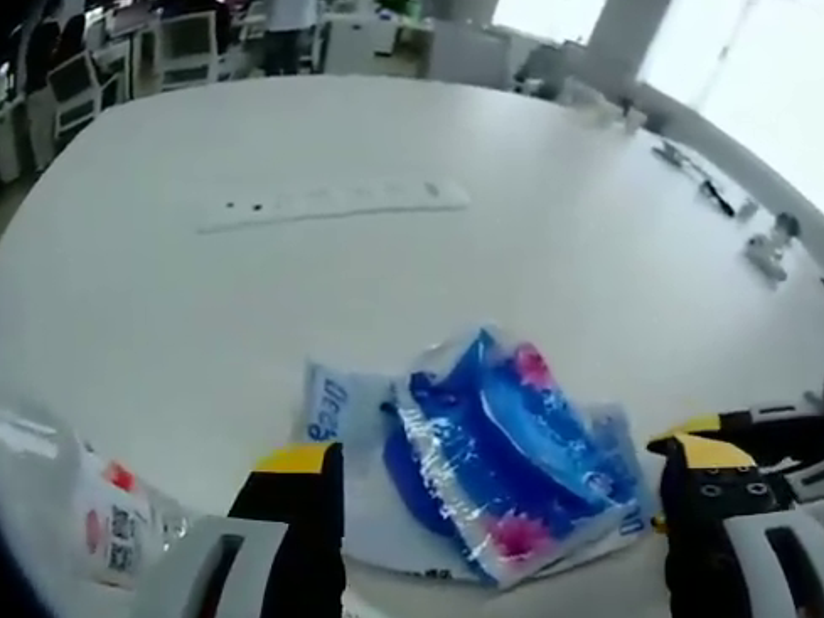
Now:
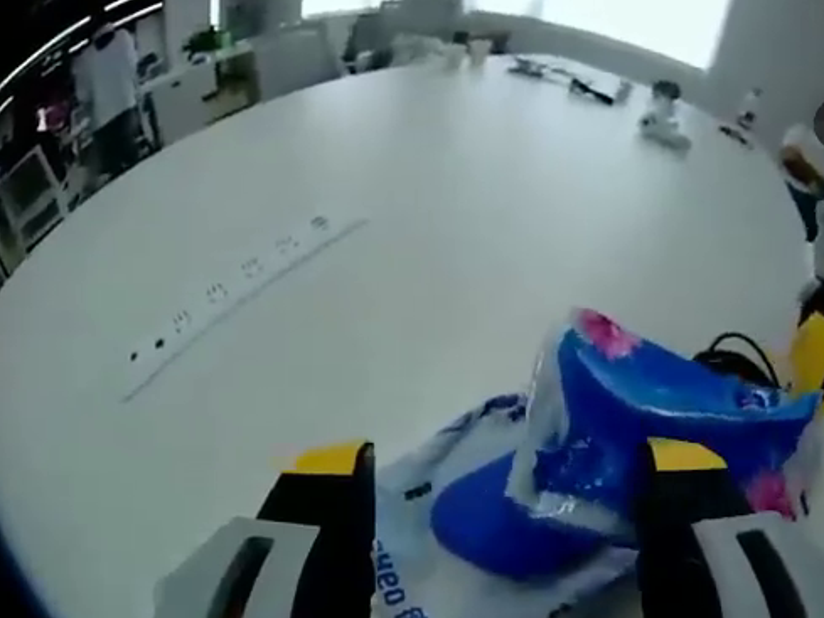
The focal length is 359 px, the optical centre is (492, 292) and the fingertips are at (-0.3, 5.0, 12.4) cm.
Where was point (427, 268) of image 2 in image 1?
[502, 265]
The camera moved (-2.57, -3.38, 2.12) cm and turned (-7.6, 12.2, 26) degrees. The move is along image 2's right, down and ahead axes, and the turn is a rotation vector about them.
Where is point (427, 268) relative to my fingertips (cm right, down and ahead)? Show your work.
Same point in image 1: (502, 265)
Lens distortion: small
Corrected for the turn = (502, 265) rotated by (7.6, -12.2, -26) degrees = (402, 233)
Shift in y = 233 - 268 = -35 px
Pixels from centre = 233 - 292 = -59 px
Depth = (focal length · move down - pixels from centre · move ahead) / shift = (359 · (-3.38) - (-59) · 2.12) / (-35) = (-1213.42 - (-125.08)) / (-35) = -1088.34 / (-35) = 31.1 cm
Right of the camera = (x - centre x) · depth / focal length = (427 - 492) · 31.1 / 359 = -5.6 cm
Down from the camera = (y - centre y) · depth / focal length = (268 - 292) · 31.1 / 359 = -2.1 cm
From the fingertips = (right, down, depth) - fingertips = (-5.6, -2.1, 31.1) - (-0.3, 5.0, 12.4) = (-5.3, -7.1, 18.7) cm
Would closing now pinch that exact spot? no
